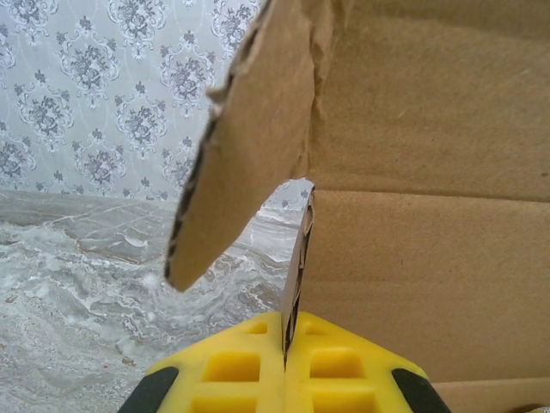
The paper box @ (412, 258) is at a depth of 10.6 cm.
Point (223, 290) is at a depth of 32.9 cm.
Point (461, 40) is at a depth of 7.2 cm.
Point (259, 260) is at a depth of 37.9 cm.
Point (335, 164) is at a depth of 8.3 cm.
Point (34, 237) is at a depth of 36.1 cm.
